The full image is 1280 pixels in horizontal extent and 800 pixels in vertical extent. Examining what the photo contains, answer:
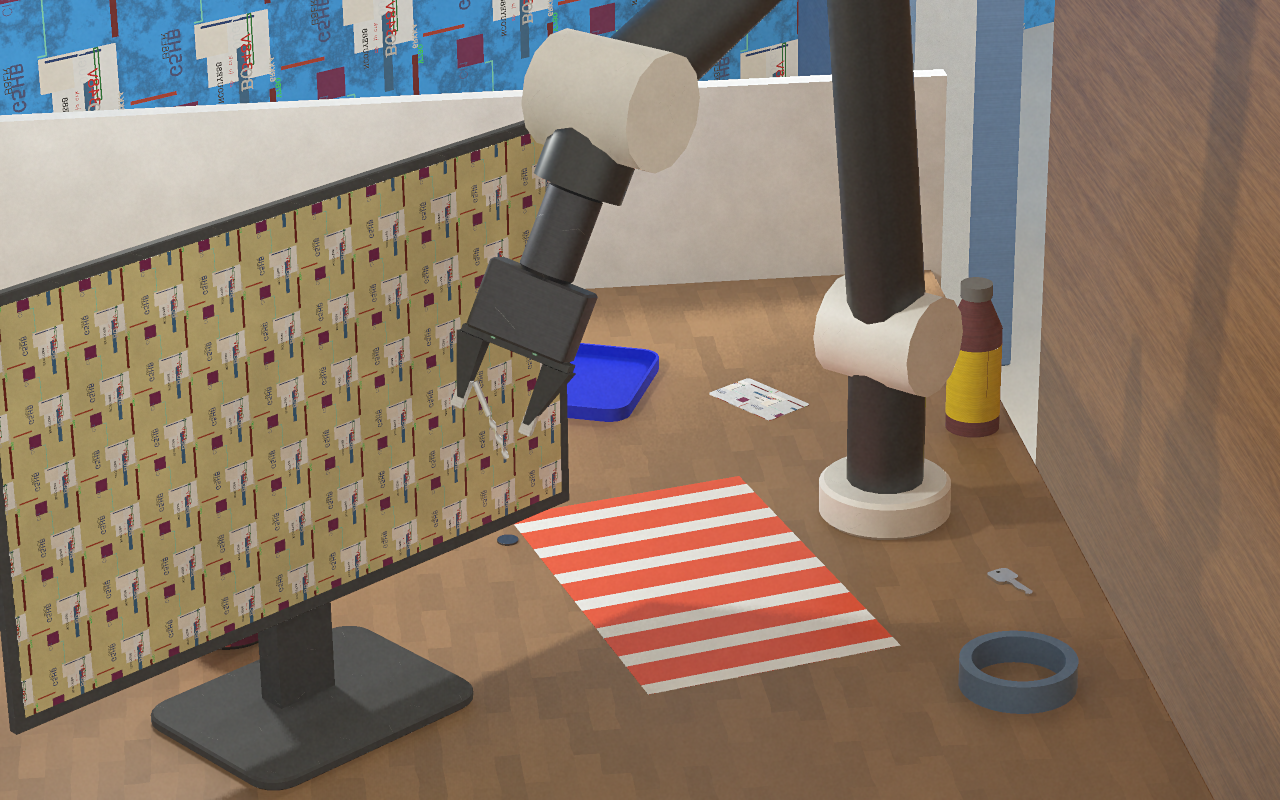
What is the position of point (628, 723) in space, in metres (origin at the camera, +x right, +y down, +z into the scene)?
(-0.009, 0.257, 2.708)

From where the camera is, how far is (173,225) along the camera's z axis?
3.454m

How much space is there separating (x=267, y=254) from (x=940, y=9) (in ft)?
7.233

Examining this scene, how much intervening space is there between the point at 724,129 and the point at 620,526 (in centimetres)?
60.7

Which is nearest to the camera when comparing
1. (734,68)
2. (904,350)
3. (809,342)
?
(904,350)

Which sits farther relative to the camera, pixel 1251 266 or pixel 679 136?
pixel 1251 266

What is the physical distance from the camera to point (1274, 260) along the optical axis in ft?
9.138

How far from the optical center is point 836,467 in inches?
120.28

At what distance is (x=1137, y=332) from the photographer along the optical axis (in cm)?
323.9

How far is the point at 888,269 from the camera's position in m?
2.908

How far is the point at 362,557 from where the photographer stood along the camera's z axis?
2.715 metres

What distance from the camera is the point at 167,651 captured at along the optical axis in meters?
2.597

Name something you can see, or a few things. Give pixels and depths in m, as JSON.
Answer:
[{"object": "card", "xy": [759, 399], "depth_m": 3.275}]

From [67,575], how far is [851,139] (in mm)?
775

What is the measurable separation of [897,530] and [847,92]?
406mm

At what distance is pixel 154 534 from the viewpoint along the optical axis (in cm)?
255.3

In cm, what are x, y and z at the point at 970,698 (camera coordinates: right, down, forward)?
(26.5, 23.9, 273.6)

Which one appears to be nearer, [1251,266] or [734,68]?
[1251,266]
